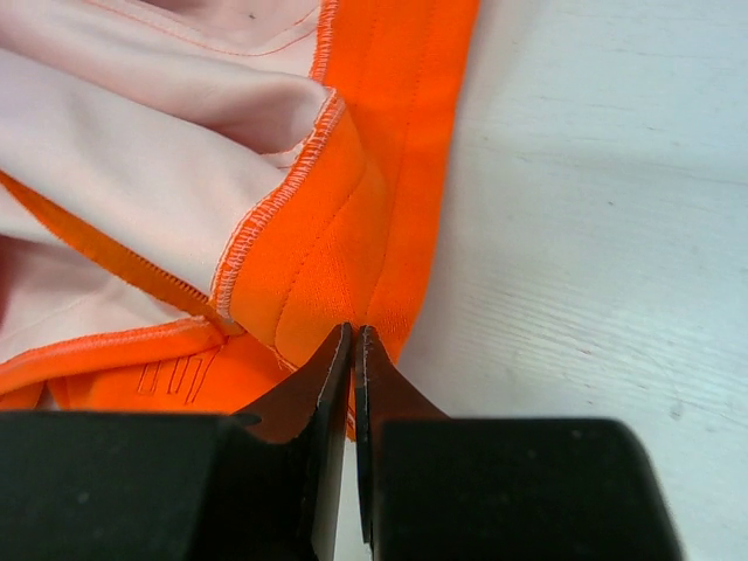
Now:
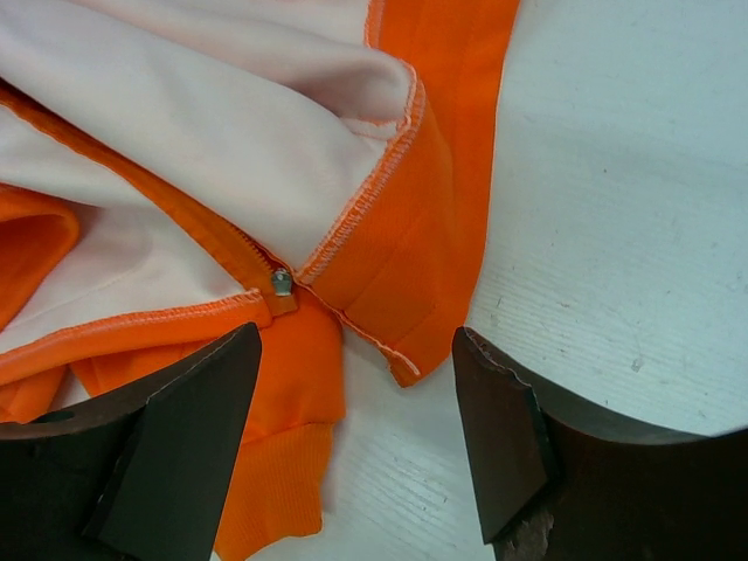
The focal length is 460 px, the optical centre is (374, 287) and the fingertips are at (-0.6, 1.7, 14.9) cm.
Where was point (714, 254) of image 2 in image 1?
[744, 280]
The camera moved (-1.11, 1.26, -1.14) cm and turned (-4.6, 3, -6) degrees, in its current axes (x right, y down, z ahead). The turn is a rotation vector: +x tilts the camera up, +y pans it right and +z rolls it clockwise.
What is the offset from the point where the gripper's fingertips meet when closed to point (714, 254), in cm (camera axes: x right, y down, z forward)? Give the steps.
Match in image 1: (744, 280)
Lens distortion: small, but the parallax is too slight for a reliable depth
Depth ≈ 20.1 cm
Right of the camera ≈ 15.1 cm
Down from the camera ≈ -1.5 cm
Offset = (right, down, depth) - fingertips = (15.1, -1.5, 20.1) - (-0.6, 1.7, 14.9) = (15.7, -3.2, 5.2) cm
Between the fingers? no
